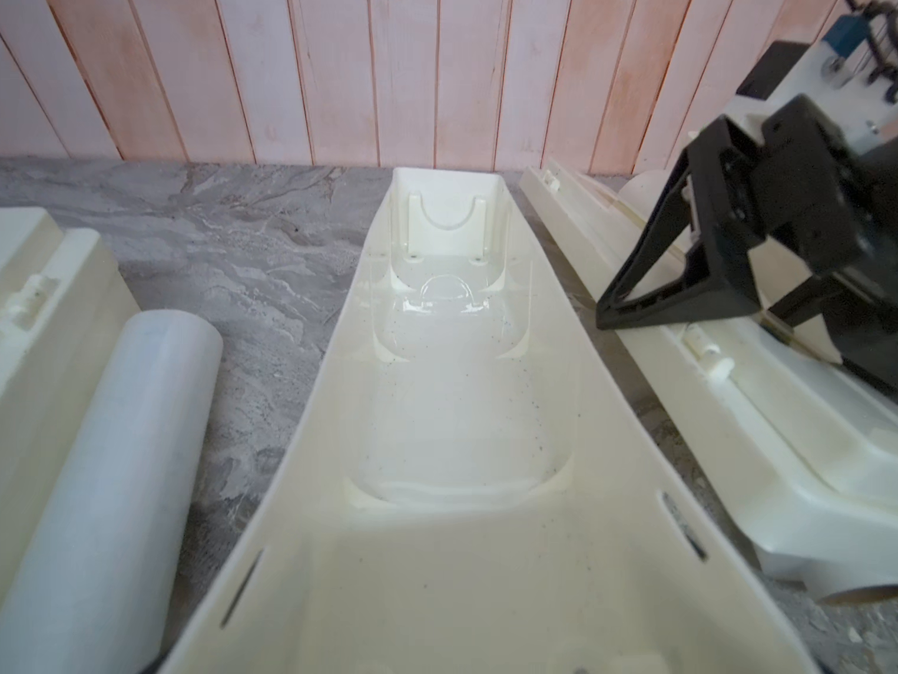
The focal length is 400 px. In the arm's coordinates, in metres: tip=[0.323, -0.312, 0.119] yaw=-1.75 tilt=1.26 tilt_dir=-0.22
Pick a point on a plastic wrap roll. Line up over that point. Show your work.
Plastic wrap roll: pixel (80, 618)
Going straight down, the gripper lands at: (450, 642)
Offset right in the image ≈ -0.127 m
Offset up in the image ≈ -0.003 m
Image right, in the arm's axes = (cos(yaw), sin(yaw)) = (cos(-1.75), sin(-1.75)) = (-0.178, -0.984)
Image up, in the arm's axes = (-sin(yaw), cos(yaw)) = (0.984, -0.178)
Move = offset right × image right + offset up × image up = -0.127 × (-0.178, -0.984) + (-0.003) × (0.984, -0.178) = (0.020, 0.126) m
Goal = tip + move = (0.323, -0.312) + (0.020, 0.126) = (0.343, -0.186) m
Distance to move = √(0.020² + 0.126²) = 0.128 m
Lined up to begin with (within 0.02 m)? 0.128 ≥ 0.02, so no
